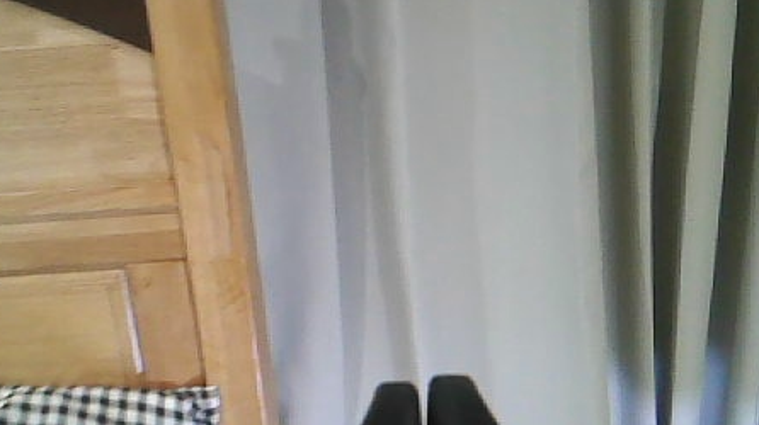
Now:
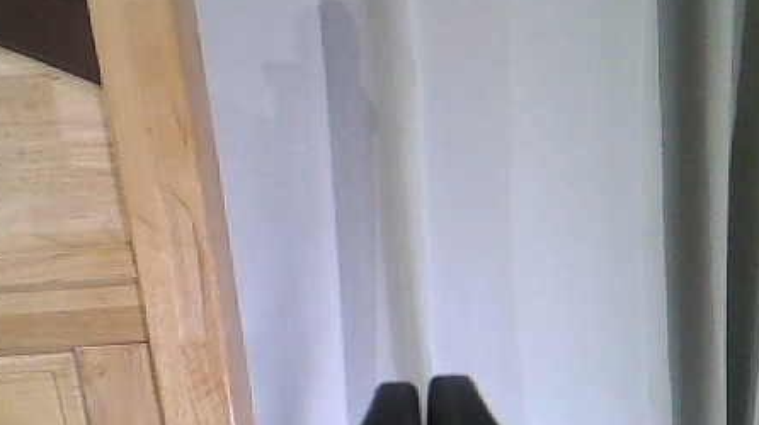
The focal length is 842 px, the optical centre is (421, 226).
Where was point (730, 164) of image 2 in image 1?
[654, 125]
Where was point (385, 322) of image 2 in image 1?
[373, 251]
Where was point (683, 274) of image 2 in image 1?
[617, 216]
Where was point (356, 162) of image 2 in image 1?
[349, 121]
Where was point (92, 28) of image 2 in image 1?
[147, 7]
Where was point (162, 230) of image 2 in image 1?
[198, 168]
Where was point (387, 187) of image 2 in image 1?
[374, 140]
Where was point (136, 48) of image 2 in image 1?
[181, 23]
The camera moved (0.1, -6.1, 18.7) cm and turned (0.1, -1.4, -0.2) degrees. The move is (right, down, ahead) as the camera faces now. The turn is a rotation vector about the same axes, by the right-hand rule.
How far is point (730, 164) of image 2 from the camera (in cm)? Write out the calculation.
In image 1: (654, 125)
Lens distortion: small
Corrected for the turn = (654, 125) rotated by (-0.1, 1.4, 0.2) degrees = (677, 127)
Parallax in x = 677 - 730 = -53 px
Pixels from centre = 677 - 421 = 256 px
Depth = (focal length * move right - pixels from centre * move ahead) / parallax = (842 * 0.1 - 256 * 18.7) / (-53) = (84.2 - 4787.2) / (-53) = -4703 / (-53) = 88.7 cm
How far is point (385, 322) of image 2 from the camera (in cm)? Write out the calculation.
In image 1: (373, 251)
Lens distortion: small
Corrected for the turn = (373, 251) rotated by (-0.1, 1.4, 0.2) degrees = (394, 252)
Parallax in y = 252 - 322 = -70 px
Pixels from centre = 252 - 226 = 26 px
Depth = (focal length * move down - pixels from centre * move ahead) / parallax = (842 * (-6.1) - 26 * 18.7) / (-70) = (-5136.2 - 486.2) / (-70) = -5622.4 / (-70) = 80.3 cm
